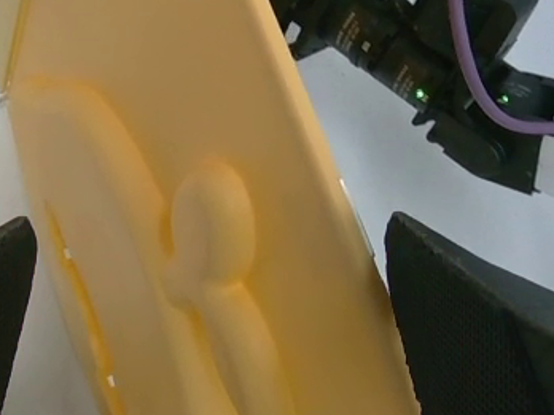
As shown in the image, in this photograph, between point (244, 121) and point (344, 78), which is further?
point (344, 78)

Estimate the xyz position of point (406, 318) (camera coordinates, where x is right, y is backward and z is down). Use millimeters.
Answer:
(26, -134, 22)

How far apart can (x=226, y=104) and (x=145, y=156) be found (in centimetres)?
6.7

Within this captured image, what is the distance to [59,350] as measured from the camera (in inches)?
17.63

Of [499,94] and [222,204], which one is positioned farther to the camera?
[499,94]

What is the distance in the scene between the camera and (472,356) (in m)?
0.100

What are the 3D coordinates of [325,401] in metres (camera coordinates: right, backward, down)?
(0.013, -0.181, 0.053)

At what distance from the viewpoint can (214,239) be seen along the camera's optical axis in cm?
19.1

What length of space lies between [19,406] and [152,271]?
0.258 metres

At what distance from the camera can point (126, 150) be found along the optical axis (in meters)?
0.237

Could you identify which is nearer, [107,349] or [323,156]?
[323,156]

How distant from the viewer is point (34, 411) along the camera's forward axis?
0.432m

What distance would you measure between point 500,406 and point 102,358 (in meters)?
0.280

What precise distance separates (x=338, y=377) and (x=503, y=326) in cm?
8.9

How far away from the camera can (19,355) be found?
1.426 ft

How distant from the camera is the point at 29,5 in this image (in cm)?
29.3

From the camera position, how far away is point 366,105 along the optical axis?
635mm

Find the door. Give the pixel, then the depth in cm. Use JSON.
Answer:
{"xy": [202, 240], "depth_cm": 19.7}
